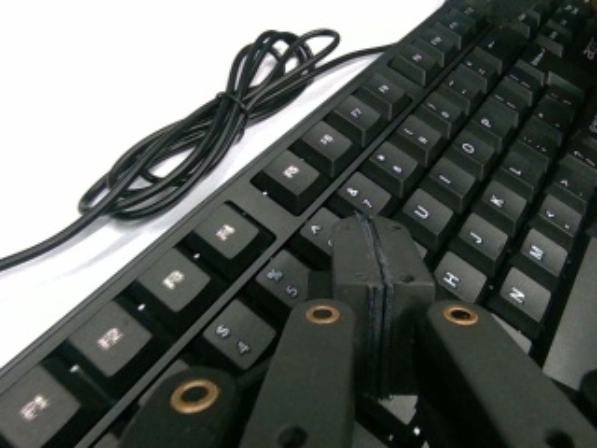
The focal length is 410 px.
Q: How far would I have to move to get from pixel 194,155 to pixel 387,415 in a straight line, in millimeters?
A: It's about 101 millimeters.
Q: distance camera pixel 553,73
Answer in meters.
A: It's 0.180 meters away.
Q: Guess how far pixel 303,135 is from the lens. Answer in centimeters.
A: I'd estimate 14.0 centimeters.
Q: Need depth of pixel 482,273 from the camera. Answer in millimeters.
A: Looks like 120 millimeters.
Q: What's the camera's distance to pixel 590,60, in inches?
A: That's 7.8 inches.
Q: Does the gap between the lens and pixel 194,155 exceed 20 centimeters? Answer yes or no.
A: no
